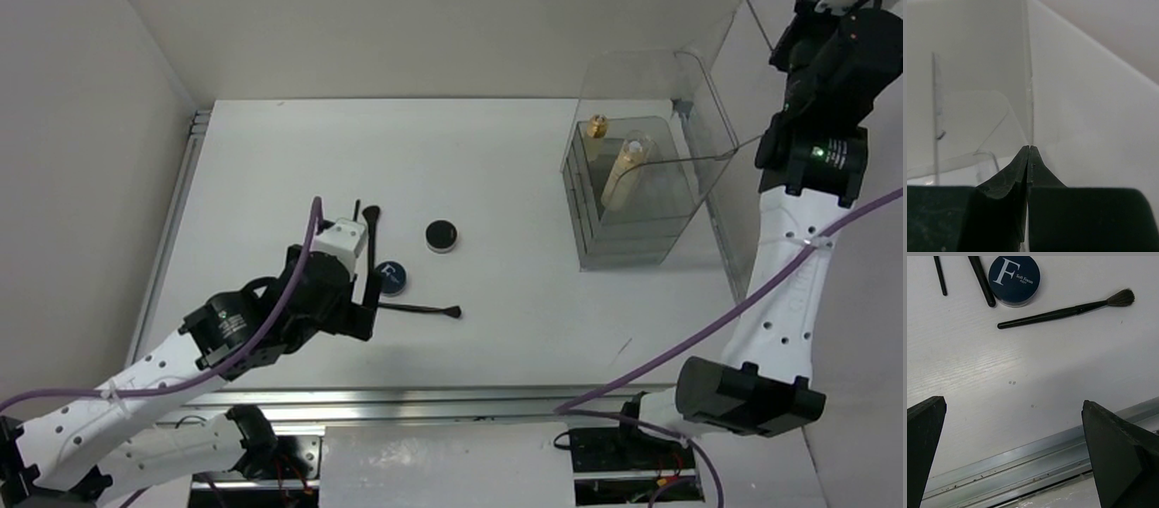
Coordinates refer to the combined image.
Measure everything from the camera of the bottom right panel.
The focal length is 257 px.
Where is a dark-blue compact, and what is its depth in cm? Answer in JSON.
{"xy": [1014, 277], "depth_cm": 31.0}
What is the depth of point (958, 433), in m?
0.337
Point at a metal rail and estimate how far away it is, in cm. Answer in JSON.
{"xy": [1074, 452], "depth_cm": 33.9}
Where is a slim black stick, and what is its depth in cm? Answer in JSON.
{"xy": [935, 256], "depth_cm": 33.3}
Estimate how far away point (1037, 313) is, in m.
0.335
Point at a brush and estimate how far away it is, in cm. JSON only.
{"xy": [1068, 313], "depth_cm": 32.8}
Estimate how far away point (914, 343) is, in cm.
33.7
